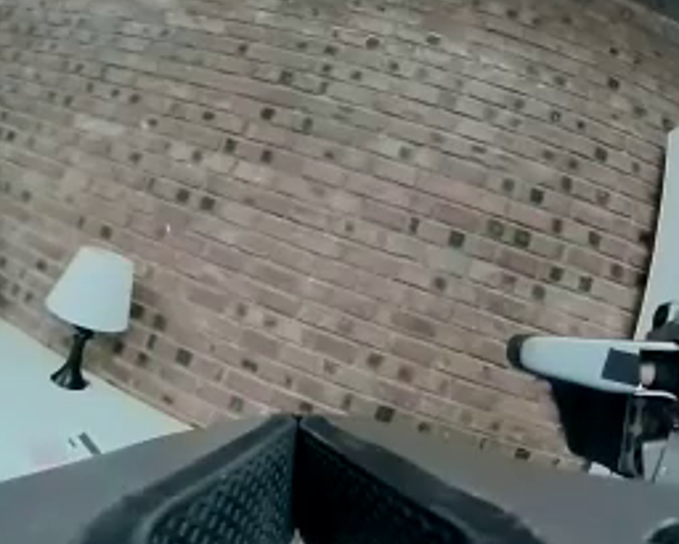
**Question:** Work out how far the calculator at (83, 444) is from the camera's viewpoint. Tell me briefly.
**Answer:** I'd say 71.2cm.

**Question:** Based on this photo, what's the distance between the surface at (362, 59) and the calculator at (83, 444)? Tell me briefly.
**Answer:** approx 118.1cm

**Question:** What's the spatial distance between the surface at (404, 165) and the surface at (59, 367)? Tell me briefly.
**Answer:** Close to 110.5cm.

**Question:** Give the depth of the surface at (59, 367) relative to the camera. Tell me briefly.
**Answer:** I'd say 96.5cm.

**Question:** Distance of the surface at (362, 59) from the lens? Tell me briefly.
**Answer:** Its depth is about 103.2cm.

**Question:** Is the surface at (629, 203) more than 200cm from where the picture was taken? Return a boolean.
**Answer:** false

